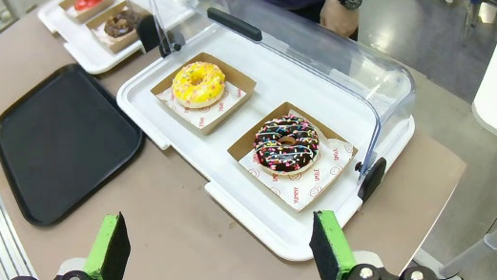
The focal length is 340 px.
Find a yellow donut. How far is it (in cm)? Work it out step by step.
Position in the image: (197, 85)
Opposite edges: (173, 85), (224, 85)
Span in pixels = 224 - 173 = 51 px
True span ≈ 9.1 cm
Distance from the camera = focal length × true span / span in pixels = 340 × 9.1 / 51 = 60.7 cm
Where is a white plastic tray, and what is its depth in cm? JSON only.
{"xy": [282, 227], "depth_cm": 43.2}
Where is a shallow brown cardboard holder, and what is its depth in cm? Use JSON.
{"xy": [236, 77], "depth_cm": 59.4}
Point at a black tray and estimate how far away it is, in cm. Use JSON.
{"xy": [64, 138], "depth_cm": 59.3}
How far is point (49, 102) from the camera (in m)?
0.659
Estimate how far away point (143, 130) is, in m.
0.548
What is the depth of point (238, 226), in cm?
45.3
